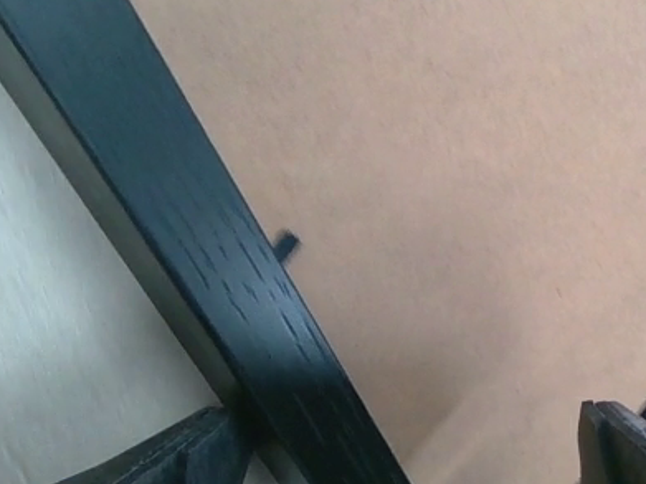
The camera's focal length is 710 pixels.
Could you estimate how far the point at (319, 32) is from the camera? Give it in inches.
Looks like 6.1 in.
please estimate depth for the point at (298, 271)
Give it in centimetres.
15.3 cm, roughly.
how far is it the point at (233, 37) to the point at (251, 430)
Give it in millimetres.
About 79 mm.
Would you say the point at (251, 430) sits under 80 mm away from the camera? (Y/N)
N
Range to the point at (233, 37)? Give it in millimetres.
147 mm or so.
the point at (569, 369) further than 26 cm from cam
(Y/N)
N
